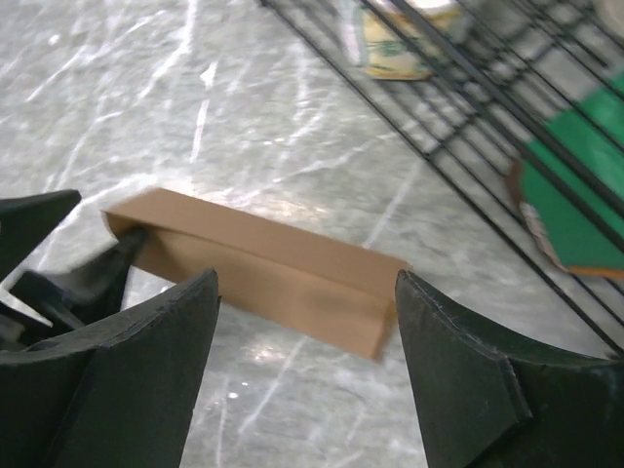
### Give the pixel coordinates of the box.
x=264, y=257

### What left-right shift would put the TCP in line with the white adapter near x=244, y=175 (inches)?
not in view

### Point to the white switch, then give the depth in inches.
no white switch visible

